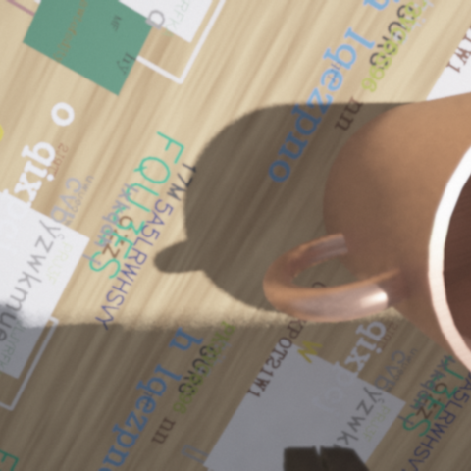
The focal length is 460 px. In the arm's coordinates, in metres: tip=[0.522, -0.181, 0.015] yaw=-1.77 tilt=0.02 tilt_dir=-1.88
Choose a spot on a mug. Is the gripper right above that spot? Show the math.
Mug: pixel (405, 228)
Going straight down, the gripper lands at: (259, 306)
Offset right in the picture ≈ 0.027 m
Offset up in the picture ≈ 0.051 m
Picture right, in the arm's axes = (cos(yaw), sin(yaw)) = (cos(-1.77), sin(-1.77)) = (-0.198, -0.980)
Picture up, in the arm's axes = (-sin(yaw), cos(yaw)) = (0.980, -0.198)
Move = offset right * picture right + offset up * picture up = 0.027 * (-0.198, -0.980) + 0.051 * (0.980, -0.198) = (0.045, -0.037) m
New position = tip + move = (0.522, -0.181) + (0.045, -0.037) = (0.567, -0.218) m
Length of the move = sqrt(0.045^2 + (-0.037)^2) = 0.058 m
Lined up (within 0.02 m)? 0.058 >= 0.02, so no
